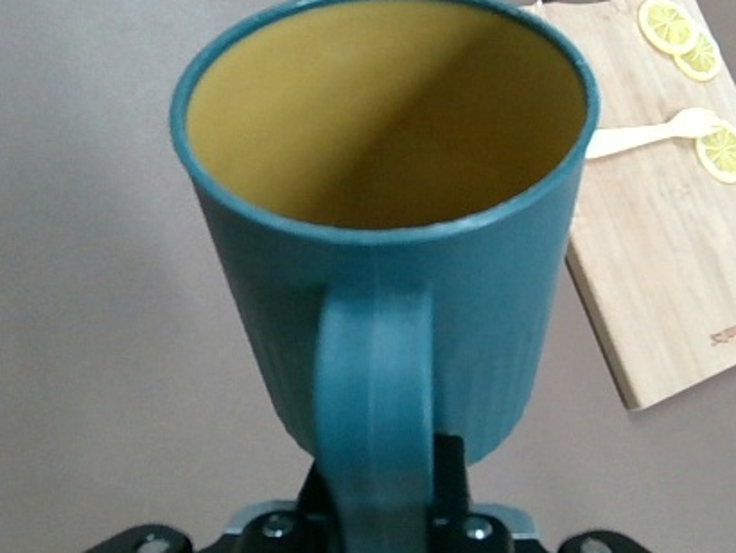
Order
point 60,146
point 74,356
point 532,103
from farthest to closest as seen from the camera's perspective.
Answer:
point 60,146
point 74,356
point 532,103

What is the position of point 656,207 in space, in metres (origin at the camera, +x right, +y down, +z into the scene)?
(0.231, -0.055, 0.536)

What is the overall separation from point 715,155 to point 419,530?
550 millimetres

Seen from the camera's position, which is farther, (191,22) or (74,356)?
(191,22)

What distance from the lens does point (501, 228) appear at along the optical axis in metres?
0.107

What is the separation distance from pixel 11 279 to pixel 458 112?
332mm

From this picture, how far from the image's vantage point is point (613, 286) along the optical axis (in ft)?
1.659

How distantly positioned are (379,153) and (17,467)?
311 millimetres

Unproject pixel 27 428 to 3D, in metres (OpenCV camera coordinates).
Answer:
(-0.181, 0.081, 0.395)

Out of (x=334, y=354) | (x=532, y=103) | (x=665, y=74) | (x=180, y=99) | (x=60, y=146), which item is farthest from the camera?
(x=665, y=74)

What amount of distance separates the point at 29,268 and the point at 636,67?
48.1 cm

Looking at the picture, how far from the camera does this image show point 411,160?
180mm

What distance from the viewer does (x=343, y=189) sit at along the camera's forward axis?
0.596 feet

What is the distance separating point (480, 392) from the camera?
0.460 ft

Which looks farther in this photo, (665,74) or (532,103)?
(665,74)

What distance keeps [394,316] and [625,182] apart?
0.478 metres

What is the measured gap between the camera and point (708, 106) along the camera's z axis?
1.903ft

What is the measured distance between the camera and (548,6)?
0.558 m

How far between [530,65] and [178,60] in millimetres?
377

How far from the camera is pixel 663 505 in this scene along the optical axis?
0.488m

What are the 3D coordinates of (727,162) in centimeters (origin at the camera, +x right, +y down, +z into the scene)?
(31.0, -9.8, 56.7)

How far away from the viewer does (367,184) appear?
0.602ft
